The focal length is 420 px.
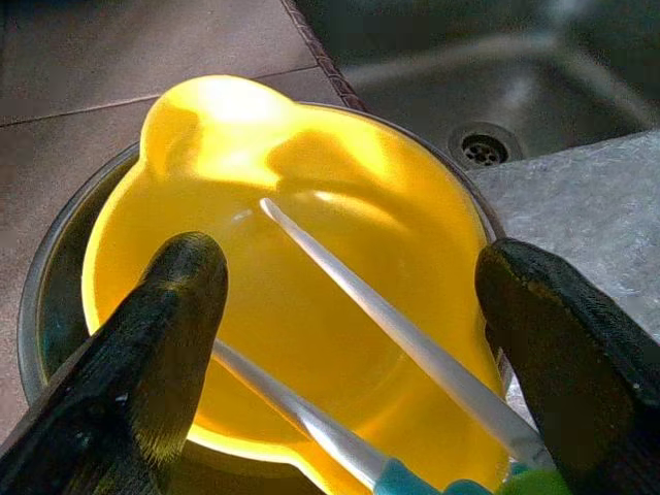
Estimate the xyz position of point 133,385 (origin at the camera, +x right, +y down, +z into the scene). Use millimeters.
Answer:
(-28, 20, 58)

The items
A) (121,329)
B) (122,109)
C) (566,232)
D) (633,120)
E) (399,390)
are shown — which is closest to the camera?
(121,329)

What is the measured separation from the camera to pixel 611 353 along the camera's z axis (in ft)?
0.202

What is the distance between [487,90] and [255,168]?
0.405 meters

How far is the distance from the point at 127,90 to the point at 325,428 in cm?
22.2

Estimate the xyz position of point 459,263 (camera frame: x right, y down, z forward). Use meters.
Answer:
(0.040, 0.006, 0.133)

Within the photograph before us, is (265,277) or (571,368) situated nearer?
(571,368)

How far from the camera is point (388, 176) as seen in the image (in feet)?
0.503

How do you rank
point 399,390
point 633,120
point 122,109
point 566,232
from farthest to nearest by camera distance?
1. point 633,120
2. point 122,109
3. point 566,232
4. point 399,390

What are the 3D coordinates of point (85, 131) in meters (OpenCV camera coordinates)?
(-0.128, -0.059, 0.214)

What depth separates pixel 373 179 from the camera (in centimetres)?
15.6

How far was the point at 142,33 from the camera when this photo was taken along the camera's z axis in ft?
0.857

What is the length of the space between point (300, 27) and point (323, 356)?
8.80 inches

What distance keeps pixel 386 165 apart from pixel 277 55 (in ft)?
0.480

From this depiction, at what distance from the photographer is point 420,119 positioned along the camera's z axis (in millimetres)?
448

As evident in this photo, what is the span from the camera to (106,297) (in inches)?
4.42

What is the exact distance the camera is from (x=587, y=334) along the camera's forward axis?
0.214 ft

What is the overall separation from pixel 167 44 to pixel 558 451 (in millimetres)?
281

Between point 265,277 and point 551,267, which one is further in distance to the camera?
point 265,277

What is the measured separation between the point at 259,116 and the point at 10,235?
12.3 centimetres

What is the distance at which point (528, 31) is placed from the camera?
49.2 cm

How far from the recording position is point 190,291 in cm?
7.8

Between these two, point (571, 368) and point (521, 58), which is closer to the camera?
point (571, 368)
